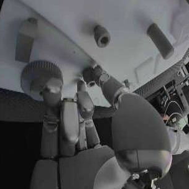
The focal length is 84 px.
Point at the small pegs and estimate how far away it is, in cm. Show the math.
Location: (101, 35)
Endpoints: (101, 26), (101, 47)
Apparent size = 47 - 26 = 21 px
Physical size: about 1.6 cm
Depth = focal length * physical size / apparent size = 84 * 1.6 / 21 = 6.4 cm
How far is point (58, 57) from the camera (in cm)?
9.1
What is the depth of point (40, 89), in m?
0.091
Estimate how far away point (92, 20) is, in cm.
6.2
